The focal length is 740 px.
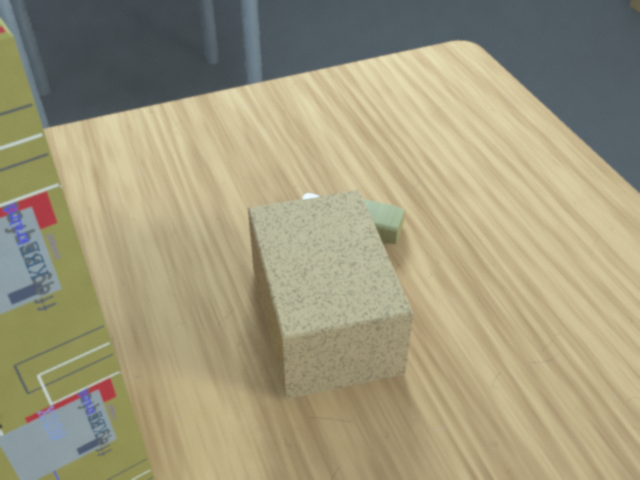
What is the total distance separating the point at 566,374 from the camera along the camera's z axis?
0.31 m

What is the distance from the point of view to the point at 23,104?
13.4 cm

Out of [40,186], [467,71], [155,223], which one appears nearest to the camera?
[40,186]

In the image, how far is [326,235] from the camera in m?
0.31

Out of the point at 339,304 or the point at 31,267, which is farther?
the point at 339,304

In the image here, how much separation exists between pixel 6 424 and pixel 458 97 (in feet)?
1.14

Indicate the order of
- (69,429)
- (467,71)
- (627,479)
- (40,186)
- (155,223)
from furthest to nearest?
(467,71)
(155,223)
(627,479)
(69,429)
(40,186)

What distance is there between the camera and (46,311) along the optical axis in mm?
167

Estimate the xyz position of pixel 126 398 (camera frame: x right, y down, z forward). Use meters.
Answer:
(-0.053, 0.043, 0.201)

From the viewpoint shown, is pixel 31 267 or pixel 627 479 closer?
pixel 31 267

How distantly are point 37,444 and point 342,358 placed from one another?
0.13m

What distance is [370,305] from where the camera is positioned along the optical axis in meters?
0.28

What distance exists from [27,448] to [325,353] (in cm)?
12.2

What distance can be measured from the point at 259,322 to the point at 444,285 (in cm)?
8.8

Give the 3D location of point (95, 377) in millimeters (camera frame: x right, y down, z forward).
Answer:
(-57, 35, 189)

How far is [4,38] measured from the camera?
125 millimetres

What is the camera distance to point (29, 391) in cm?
17.9

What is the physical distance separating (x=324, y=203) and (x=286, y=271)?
0.04 meters

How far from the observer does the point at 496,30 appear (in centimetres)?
182.0

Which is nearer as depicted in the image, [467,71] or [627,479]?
[627,479]

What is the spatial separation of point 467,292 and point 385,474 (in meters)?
0.10

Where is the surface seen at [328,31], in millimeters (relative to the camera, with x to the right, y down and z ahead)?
(21, -513, 1817)

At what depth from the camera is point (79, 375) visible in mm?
185
